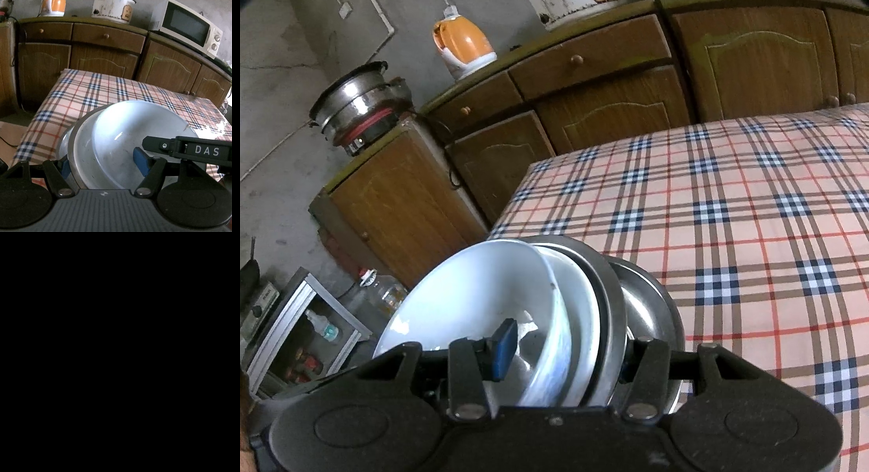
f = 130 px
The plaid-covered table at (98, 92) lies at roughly 421 mm from the camera.
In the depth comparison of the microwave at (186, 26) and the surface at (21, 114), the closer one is the microwave at (186, 26).
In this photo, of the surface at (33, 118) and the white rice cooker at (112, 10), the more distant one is the white rice cooker at (112, 10).
